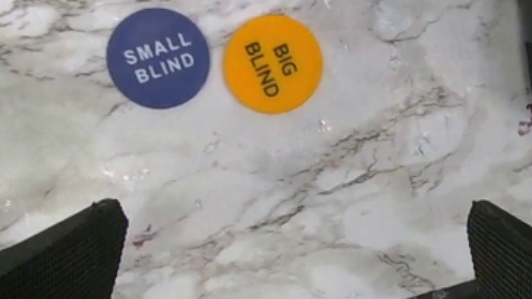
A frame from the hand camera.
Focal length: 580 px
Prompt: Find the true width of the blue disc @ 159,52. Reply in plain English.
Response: Edge to edge, the blue disc @ 159,52 spans 48 millimetres.

